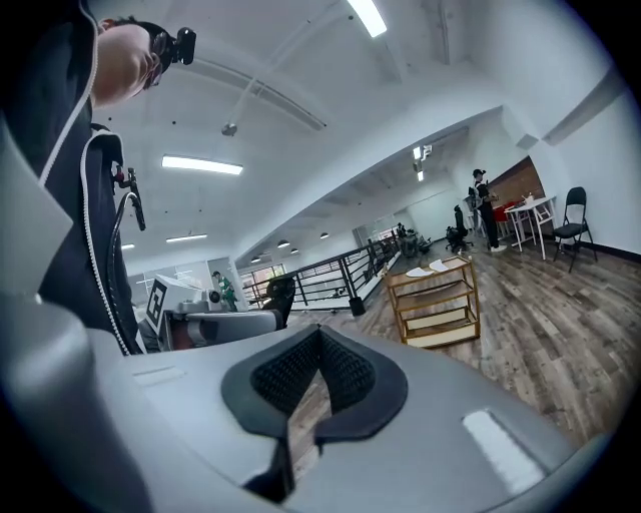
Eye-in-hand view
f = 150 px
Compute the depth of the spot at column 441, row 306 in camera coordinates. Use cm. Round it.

Around 155 cm.

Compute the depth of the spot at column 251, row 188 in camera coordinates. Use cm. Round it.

Around 386 cm.

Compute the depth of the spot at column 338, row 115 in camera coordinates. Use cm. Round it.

Around 224 cm.

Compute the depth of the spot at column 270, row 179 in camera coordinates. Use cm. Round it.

Around 368 cm.

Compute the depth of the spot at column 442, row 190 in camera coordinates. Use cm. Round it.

Around 466 cm.

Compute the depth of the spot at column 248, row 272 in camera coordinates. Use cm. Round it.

Around 538 cm.

